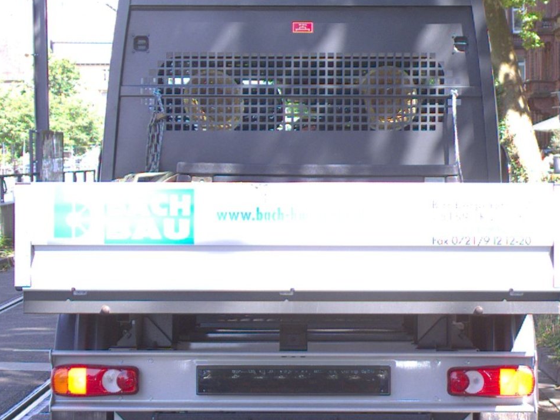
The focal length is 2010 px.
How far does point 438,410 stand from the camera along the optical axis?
7.94m

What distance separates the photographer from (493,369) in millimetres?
7928

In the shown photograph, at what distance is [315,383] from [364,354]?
2.53 ft

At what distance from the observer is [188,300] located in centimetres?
753

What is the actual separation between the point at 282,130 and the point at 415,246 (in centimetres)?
253

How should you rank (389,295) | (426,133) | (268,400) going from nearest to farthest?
1. (389,295)
2. (268,400)
3. (426,133)

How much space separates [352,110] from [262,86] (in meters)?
0.46

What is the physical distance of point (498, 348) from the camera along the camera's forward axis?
8201 millimetres

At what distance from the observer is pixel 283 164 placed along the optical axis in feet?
32.6

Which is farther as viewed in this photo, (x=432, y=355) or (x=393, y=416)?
(x=432, y=355)

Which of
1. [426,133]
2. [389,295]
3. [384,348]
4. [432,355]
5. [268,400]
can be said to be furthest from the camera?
[426,133]

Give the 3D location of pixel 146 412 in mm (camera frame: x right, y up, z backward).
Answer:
(-526, -795, -7971)

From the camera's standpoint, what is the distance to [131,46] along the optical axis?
990 centimetres

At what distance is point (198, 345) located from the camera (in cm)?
931

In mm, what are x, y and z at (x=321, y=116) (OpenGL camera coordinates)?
(205, 457, -9896)

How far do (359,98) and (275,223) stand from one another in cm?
248

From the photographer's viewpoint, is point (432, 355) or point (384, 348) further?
point (384, 348)

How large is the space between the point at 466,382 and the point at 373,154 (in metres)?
2.26

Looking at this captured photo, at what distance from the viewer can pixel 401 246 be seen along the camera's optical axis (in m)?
7.50

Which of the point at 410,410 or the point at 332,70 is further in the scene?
the point at 332,70

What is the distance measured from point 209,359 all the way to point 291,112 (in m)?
1.62

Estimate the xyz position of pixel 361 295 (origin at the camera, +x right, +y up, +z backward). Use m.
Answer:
(0.30, -0.32, -7.49)

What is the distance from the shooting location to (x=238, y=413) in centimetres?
797
